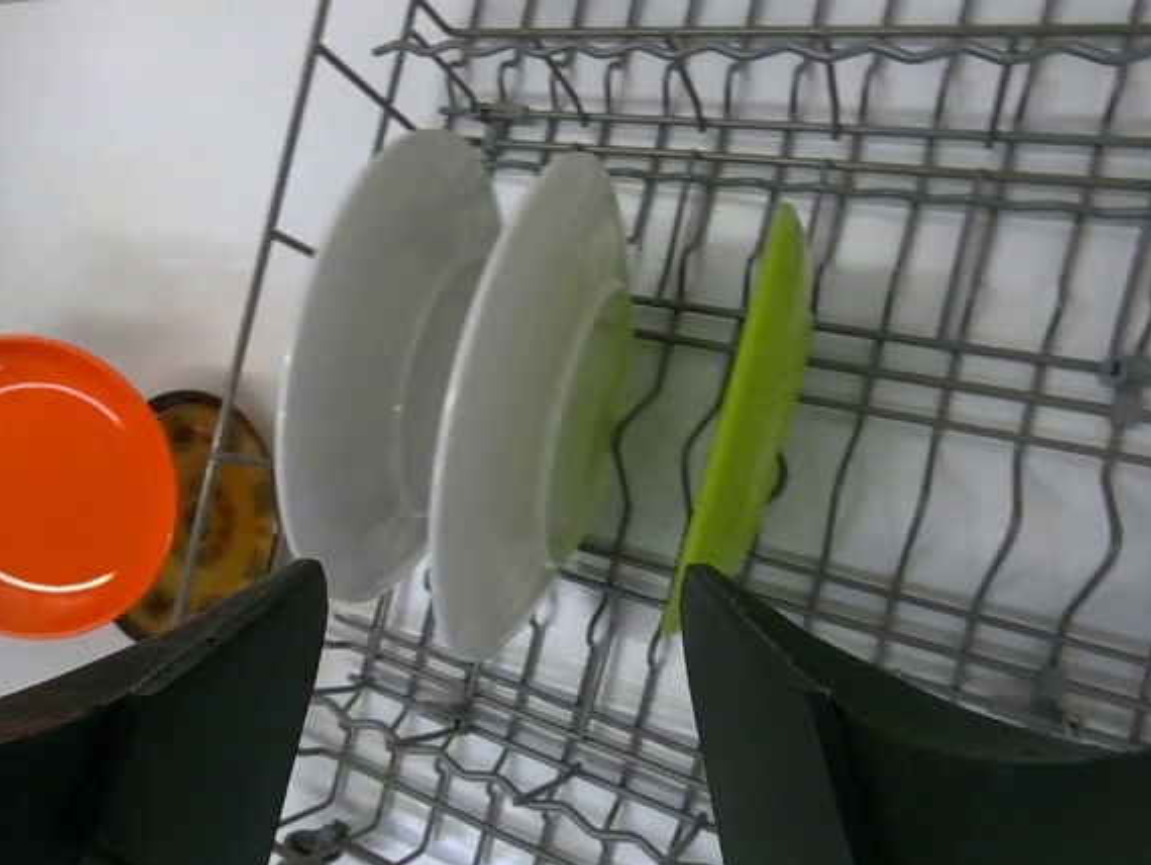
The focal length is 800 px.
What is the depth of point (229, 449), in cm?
44.1
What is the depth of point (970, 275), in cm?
31.6
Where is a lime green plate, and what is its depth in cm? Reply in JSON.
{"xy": [762, 393], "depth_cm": 22.1}
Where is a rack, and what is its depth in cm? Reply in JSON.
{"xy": [501, 813], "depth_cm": 37.4}
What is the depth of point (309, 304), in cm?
22.0
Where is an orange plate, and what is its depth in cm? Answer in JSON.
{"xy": [25, 425], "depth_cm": 39.6}
